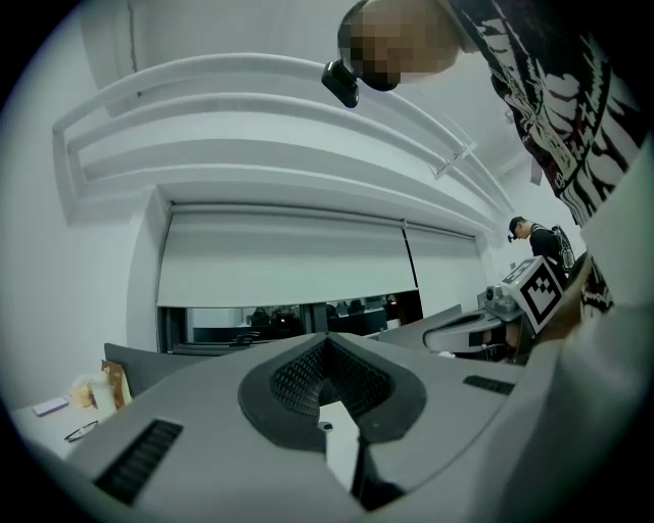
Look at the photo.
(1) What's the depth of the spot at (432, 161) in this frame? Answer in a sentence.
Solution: Seen from the camera, the spot at (432, 161) lies at a depth of 855 millimeters.
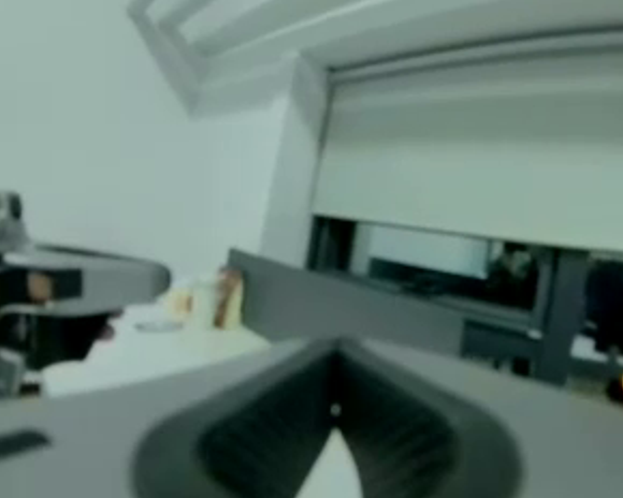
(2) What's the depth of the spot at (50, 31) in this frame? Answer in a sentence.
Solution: Seen from the camera, the spot at (50, 31) lies at a depth of 1019 millimeters.
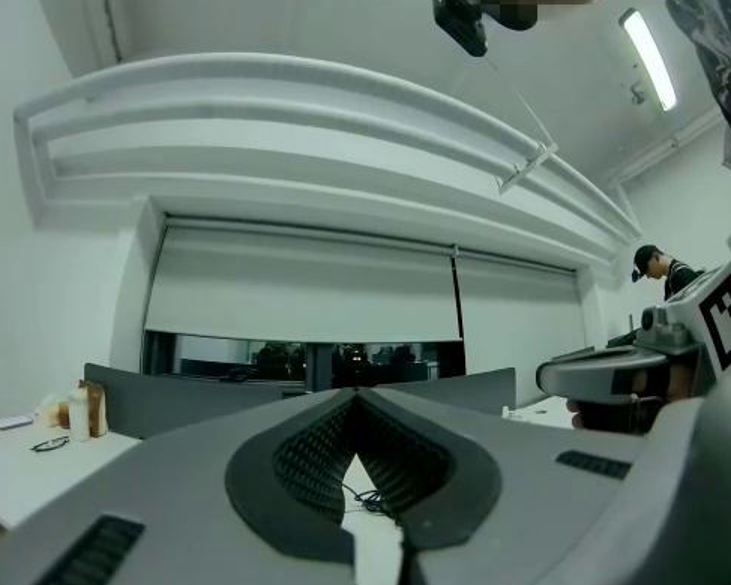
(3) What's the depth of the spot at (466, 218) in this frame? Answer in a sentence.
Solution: Seen from the camera, the spot at (466, 218) lies at a depth of 1296 millimeters.
